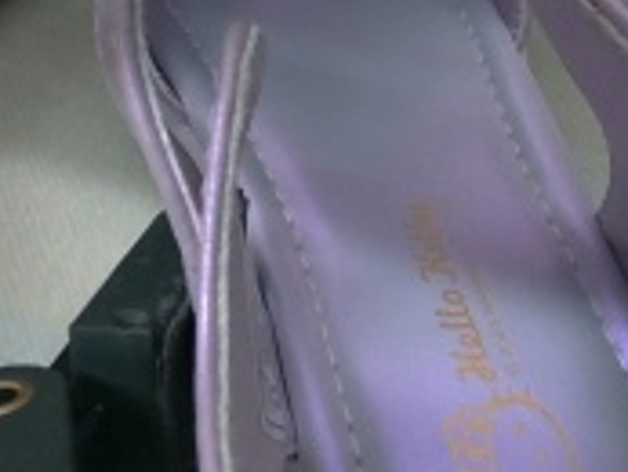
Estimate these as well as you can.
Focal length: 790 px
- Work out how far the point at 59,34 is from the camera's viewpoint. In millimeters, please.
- 162 millimeters
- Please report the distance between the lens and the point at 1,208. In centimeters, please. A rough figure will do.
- 14 centimeters
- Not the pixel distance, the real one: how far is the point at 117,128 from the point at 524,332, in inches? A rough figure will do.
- 4 inches
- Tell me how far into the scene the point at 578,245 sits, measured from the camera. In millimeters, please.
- 95 millimeters
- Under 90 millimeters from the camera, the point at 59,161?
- No
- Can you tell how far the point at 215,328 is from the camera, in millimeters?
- 70 millimeters
